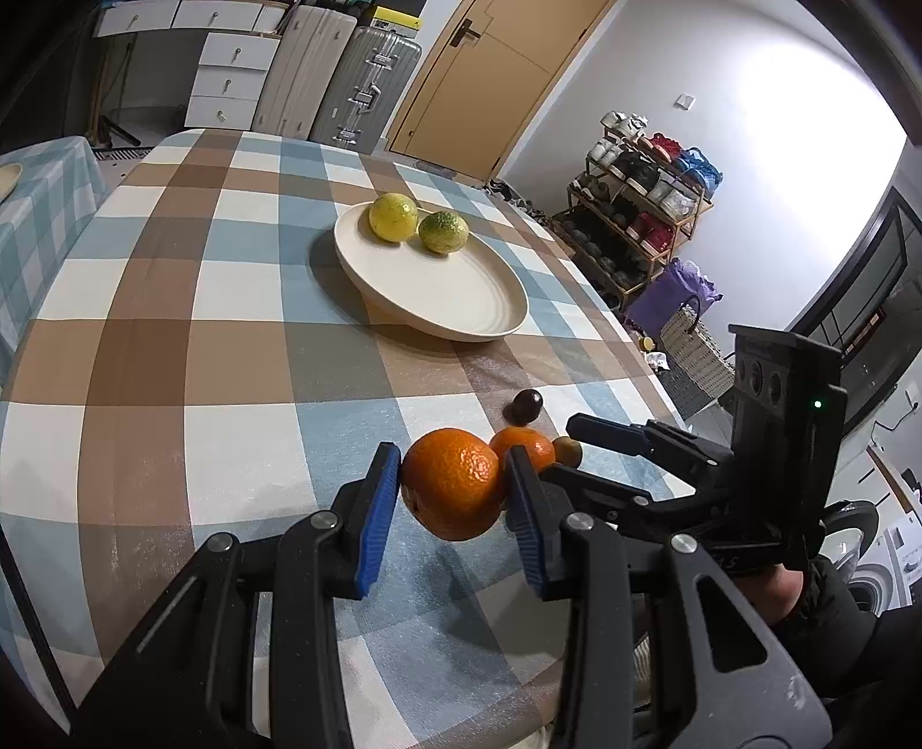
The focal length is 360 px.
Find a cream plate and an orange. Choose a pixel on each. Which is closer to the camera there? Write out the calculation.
Cream plate: at (465, 295), depth ≈ 34.9 cm
Orange: at (449, 474), depth ≈ 10.9 cm
Depths: 10.9 < 34.9
Answer: orange
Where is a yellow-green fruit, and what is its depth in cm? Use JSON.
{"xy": [392, 214], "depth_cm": 31.6}
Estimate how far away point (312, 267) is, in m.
0.272
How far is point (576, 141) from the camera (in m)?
1.991
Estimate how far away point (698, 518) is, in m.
0.116
